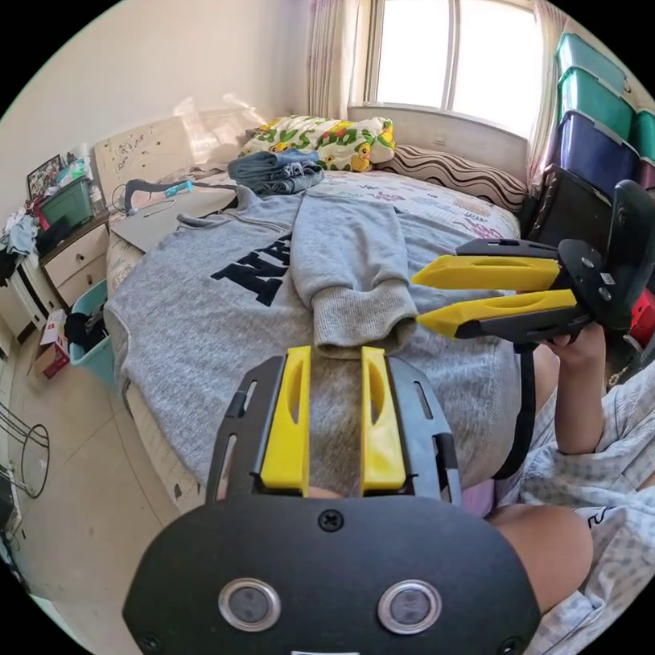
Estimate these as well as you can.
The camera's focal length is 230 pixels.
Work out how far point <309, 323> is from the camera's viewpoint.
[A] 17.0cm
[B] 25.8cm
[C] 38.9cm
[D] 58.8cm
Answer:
[B]
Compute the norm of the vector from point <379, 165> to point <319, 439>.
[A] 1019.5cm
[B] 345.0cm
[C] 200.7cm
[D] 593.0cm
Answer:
[C]
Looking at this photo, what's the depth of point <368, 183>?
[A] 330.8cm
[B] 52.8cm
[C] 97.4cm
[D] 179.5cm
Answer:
[C]
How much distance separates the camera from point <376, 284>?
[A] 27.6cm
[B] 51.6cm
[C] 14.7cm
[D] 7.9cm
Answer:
[A]
